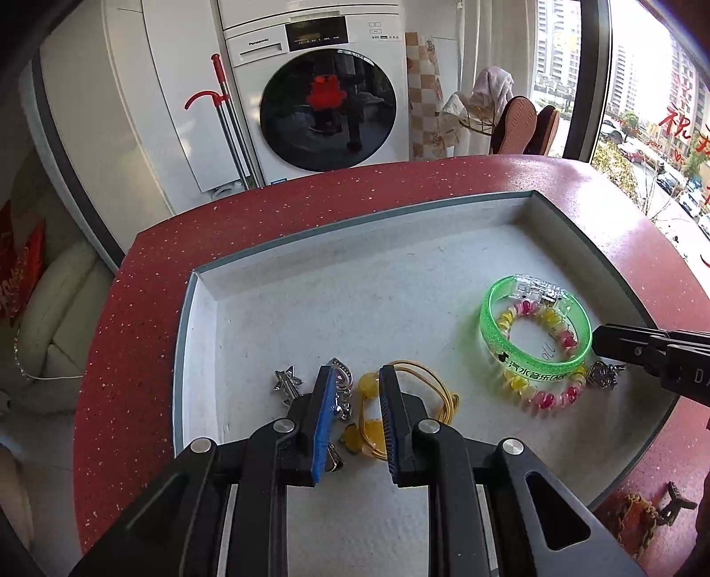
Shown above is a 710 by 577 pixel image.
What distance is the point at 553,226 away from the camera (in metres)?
0.18

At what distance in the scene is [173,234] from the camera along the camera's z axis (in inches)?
10.80

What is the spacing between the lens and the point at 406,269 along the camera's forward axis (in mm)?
189

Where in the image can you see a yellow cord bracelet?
[370,421]

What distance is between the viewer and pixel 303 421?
0.08m

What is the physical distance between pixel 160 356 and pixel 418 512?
20.4 cm

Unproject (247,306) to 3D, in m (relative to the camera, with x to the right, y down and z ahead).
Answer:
(-0.079, 0.002, 0.184)

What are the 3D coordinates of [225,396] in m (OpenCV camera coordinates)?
(-0.081, 0.056, 0.145)

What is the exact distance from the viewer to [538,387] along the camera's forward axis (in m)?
0.12

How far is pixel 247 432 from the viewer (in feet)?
0.43

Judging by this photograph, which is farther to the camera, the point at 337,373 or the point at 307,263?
the point at 307,263

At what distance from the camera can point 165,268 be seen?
235mm

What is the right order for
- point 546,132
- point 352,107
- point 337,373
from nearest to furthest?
point 337,373, point 546,132, point 352,107

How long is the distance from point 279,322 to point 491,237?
17.8 cm

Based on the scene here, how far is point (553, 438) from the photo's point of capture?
0.353 ft

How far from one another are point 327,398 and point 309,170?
105.1cm

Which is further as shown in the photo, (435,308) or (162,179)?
(162,179)

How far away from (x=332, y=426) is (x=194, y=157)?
108.7cm
